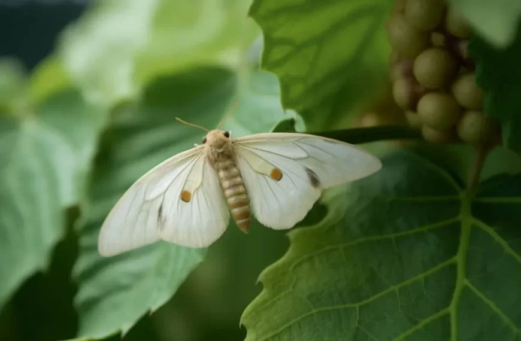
Q: How much jaw opening does the green leaf at 134,158 require?
A: Approx. 3.3 cm
Q: Give the depth of the green grape at 435,68 relative to the camera.
A: Approx. 14.3 cm
Q: The white moth at 230,188: how long?
A: Approx. 4.8 cm
